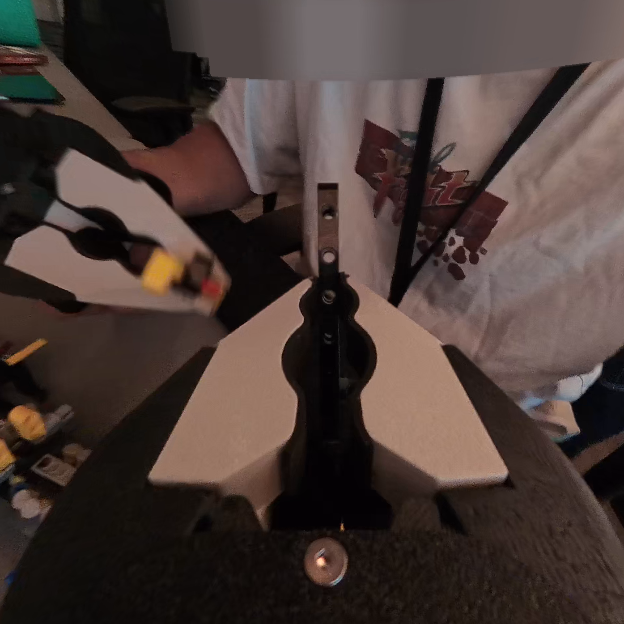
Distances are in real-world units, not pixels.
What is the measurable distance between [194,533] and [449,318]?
301mm

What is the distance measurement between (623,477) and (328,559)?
544mm

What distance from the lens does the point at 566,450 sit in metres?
0.594

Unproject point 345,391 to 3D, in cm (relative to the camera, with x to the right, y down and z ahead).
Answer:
(1.5, 3.4, 14.9)

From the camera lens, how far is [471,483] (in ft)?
0.204

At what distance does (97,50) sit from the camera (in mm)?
1165

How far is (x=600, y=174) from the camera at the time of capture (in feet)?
0.676

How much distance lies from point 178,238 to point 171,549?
146 mm

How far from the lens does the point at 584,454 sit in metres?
0.827

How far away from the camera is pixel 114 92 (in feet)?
3.868

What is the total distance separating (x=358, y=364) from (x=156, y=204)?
0.131 metres

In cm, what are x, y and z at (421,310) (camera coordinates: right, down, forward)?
(10.5, 0.0, 33.6)

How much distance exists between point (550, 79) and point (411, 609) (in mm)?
281

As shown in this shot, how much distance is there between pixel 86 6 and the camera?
1.139 m

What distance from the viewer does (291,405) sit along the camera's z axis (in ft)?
0.258

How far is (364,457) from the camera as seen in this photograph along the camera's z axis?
2.91 inches

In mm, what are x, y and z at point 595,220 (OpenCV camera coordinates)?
(175, -56, 210)
